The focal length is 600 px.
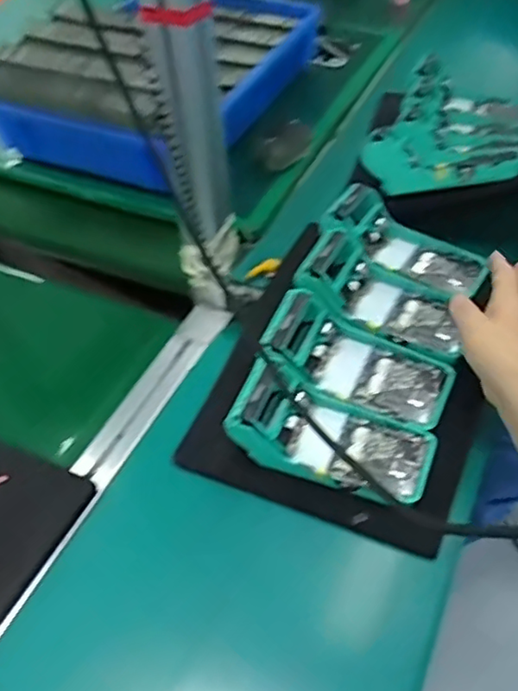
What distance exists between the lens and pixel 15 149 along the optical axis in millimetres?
804

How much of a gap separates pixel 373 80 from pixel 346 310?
1.502ft

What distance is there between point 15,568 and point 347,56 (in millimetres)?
887

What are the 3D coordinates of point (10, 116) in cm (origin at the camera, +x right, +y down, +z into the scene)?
(-29.6, -27.0, 77.4)

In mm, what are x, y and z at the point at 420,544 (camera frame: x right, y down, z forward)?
(133, 164, 470)

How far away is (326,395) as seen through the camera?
0.541 metres

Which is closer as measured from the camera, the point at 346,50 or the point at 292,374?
the point at 292,374

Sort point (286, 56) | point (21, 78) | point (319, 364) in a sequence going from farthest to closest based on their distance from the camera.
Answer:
point (286, 56), point (21, 78), point (319, 364)

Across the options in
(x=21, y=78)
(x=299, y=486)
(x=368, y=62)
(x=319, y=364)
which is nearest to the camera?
(x=299, y=486)

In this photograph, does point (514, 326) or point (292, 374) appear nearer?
point (514, 326)

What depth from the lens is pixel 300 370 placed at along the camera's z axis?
21.43 inches

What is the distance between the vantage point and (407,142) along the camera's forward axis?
2.228 feet

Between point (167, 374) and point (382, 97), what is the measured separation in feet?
1.670

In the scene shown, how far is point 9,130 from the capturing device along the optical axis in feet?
2.577

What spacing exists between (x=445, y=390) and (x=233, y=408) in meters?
0.198

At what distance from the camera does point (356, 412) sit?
53.7 cm

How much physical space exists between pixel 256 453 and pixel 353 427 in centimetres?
9.2

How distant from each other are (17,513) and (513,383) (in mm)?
432

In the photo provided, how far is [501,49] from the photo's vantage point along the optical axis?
1192 mm

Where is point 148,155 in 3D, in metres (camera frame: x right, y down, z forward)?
(-0.128, -0.218, 0.738)

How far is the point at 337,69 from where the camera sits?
3.275ft

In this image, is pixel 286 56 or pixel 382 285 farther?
pixel 286 56

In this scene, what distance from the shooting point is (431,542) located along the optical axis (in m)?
0.468
